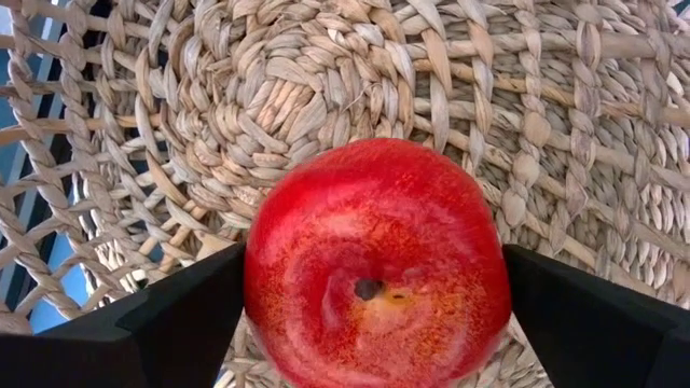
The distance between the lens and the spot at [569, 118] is 13 cm.
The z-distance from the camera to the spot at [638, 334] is 6 cm.
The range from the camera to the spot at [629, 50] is 13 cm.
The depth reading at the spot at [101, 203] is 17 cm.
